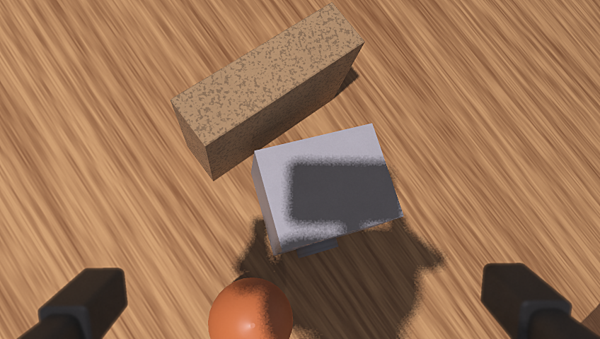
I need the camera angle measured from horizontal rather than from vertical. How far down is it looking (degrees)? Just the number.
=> 73
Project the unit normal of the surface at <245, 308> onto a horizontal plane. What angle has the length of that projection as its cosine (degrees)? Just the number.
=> 67
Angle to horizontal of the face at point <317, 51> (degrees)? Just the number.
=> 0
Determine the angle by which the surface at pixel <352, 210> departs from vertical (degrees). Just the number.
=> 90
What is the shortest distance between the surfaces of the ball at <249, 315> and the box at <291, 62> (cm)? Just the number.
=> 8
